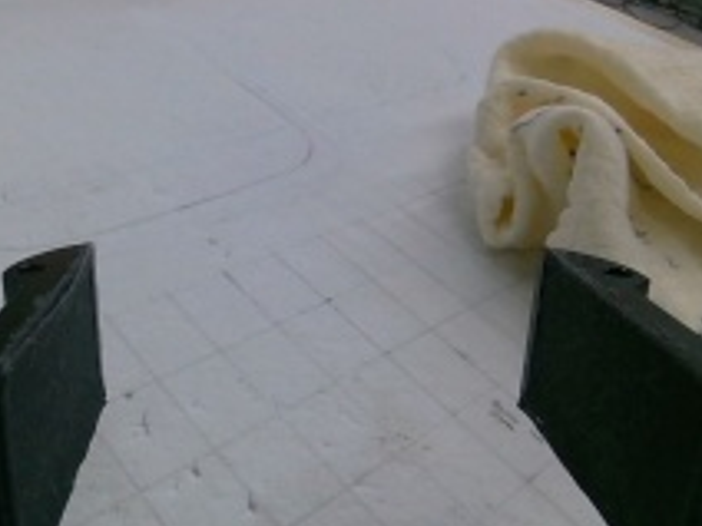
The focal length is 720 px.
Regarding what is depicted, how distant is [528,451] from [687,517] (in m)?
0.115

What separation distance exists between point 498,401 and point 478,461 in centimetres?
2.3

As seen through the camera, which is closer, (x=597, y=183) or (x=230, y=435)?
(x=230, y=435)

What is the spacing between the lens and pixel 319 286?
8.51 inches

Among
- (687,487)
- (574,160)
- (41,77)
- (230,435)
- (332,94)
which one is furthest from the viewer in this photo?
(332,94)

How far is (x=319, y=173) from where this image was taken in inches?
10.45

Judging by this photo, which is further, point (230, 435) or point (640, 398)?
point (230, 435)

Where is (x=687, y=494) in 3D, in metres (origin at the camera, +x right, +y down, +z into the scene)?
(0.032, 0.023, 0.075)

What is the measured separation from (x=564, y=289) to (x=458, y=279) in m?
0.137

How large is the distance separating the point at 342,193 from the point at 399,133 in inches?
2.37

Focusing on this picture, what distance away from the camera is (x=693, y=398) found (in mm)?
75

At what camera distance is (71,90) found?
0.267 m

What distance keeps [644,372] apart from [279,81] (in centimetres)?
26.1

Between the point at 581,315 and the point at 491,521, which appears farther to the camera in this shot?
the point at 491,521

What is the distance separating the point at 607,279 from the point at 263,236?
14.5cm

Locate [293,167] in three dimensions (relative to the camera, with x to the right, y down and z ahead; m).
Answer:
(-0.022, -0.035, 0.265)

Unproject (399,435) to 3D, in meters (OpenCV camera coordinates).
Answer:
(0.011, 0.042, 0.180)

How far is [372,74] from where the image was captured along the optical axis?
0.350 meters

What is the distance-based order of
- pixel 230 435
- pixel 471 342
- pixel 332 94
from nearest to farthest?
1. pixel 230 435
2. pixel 471 342
3. pixel 332 94

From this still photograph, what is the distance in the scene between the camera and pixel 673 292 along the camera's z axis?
25.5cm

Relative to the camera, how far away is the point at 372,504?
0.533ft

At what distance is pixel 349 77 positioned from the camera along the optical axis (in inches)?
13.42

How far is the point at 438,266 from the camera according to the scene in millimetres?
240
